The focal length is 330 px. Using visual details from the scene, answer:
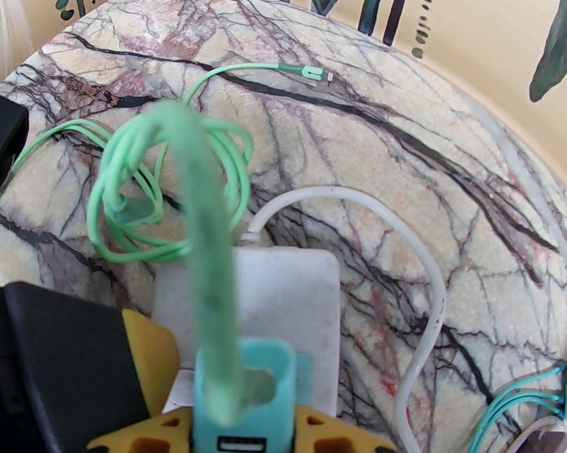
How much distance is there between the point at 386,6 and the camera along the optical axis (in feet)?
0.790

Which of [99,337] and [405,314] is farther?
[405,314]

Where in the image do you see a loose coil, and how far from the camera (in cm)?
[134, 209], 16.5 cm

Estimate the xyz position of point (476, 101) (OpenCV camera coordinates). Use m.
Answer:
(0.194, -0.122, 0.257)

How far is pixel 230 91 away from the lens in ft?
0.694

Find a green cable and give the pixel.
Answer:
[210, 254]

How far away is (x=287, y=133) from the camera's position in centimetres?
20.0

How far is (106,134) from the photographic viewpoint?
0.626 ft

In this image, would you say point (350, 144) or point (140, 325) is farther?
point (350, 144)

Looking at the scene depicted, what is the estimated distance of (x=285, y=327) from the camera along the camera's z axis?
12.5 cm

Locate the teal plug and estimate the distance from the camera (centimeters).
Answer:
(242, 410), 6.9 centimeters

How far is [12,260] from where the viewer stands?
0.495 ft

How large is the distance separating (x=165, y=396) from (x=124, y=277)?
0.089m

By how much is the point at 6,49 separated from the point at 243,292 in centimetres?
43.1

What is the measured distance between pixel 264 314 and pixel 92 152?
0.157 metres

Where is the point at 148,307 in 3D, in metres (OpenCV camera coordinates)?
(-0.068, 0.041, 0.152)

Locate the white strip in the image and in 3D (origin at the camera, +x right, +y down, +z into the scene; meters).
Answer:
(283,293), at (0.000, 0.027, 0.130)

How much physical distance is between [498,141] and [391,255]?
0.163m

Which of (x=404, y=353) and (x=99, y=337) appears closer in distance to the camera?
(x=99, y=337)

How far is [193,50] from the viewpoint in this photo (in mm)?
229

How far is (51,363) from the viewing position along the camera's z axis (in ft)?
0.195
